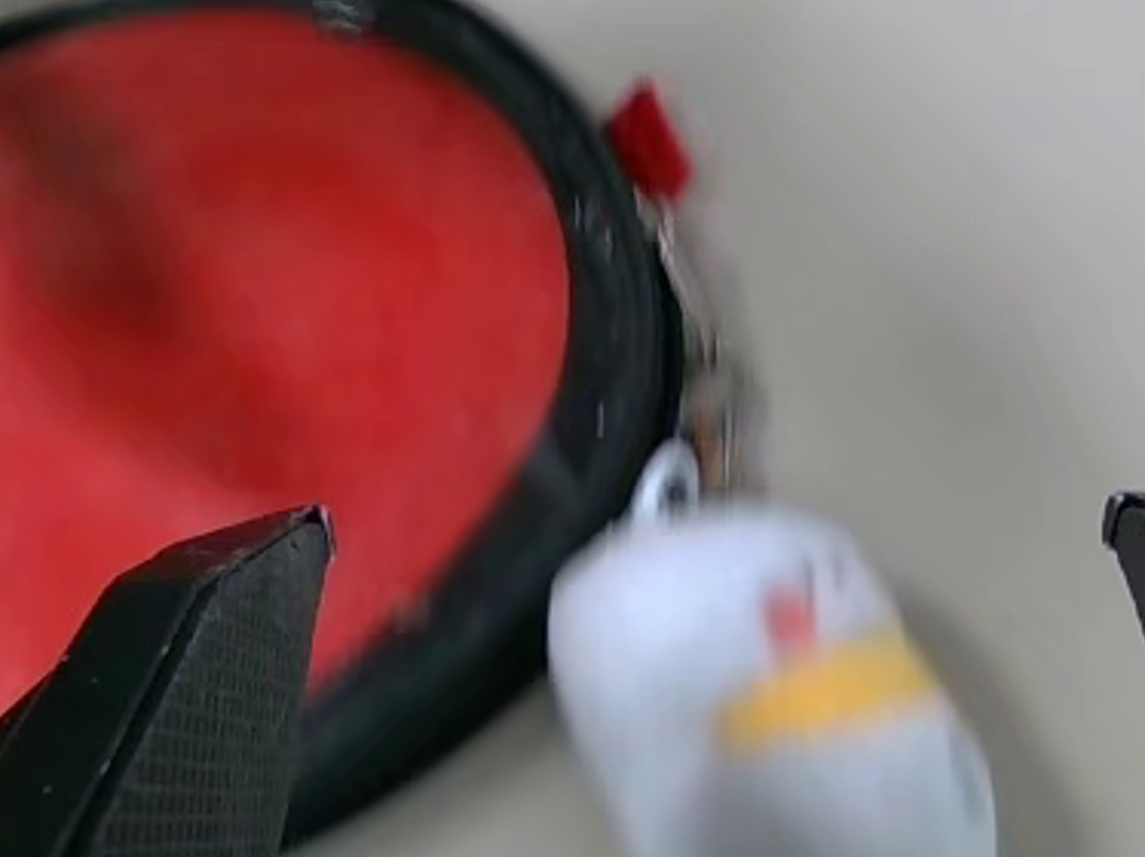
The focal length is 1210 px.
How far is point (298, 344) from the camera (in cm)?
21.2
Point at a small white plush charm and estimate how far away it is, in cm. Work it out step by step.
Position in the image: (779, 751)
Endpoints: (619, 824), (915, 651)
Size in pixels = √((915 - 619)² + (824 - 651)²) = 343 px
Actual size ≈ 4.4 cm
Depth = focal length × actual size / size in pixels = 1210 × 4.4 / 343 = 15.5 cm
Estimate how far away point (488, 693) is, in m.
0.185
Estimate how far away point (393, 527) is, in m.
0.193
